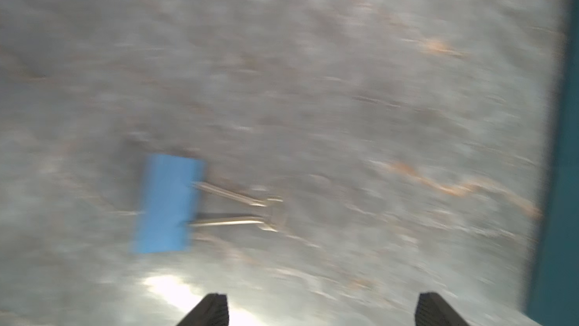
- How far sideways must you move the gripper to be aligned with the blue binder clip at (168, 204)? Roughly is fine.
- left by 85 mm
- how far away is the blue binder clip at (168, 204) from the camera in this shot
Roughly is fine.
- 151 mm
